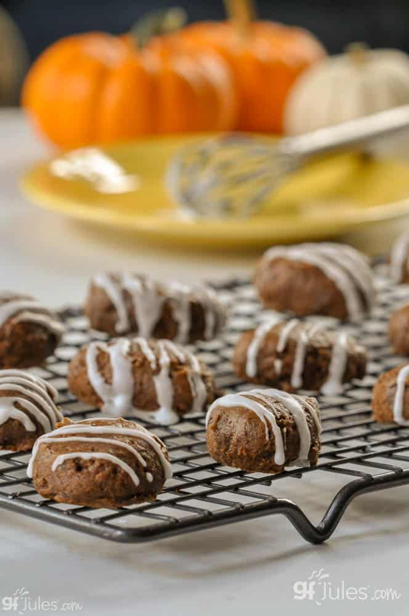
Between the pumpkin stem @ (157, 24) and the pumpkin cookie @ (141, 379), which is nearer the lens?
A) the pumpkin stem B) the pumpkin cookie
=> B) the pumpkin cookie
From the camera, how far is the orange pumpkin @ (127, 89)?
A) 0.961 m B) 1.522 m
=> A) 0.961 m
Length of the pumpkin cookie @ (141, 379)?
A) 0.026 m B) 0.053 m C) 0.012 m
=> B) 0.053 m
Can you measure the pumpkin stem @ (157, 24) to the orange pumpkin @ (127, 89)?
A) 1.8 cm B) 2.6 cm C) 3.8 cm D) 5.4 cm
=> D) 5.4 cm
